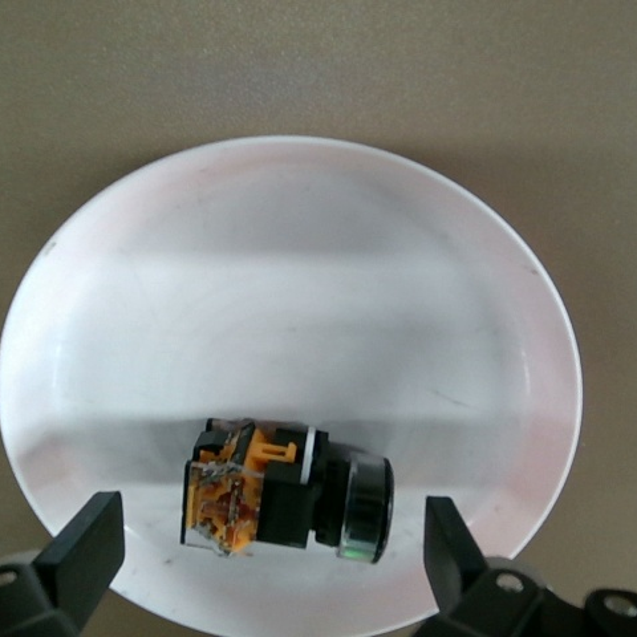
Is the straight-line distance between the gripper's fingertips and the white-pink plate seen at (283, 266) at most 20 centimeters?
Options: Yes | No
Yes
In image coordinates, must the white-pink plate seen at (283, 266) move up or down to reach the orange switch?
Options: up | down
down
